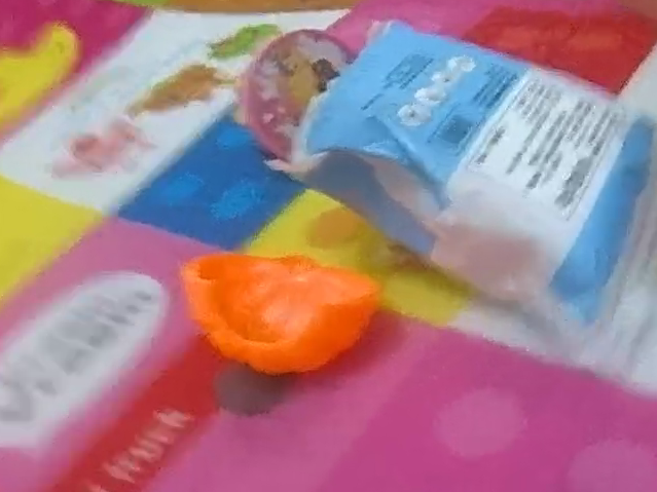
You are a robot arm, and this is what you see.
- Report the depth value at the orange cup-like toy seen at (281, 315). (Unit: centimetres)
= 22.8
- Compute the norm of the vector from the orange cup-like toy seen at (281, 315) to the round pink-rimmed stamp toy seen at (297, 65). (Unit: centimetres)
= 12.3
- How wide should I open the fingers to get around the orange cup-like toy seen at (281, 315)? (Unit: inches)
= 2.1
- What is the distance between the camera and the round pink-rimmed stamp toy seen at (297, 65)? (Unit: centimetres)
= 29.2
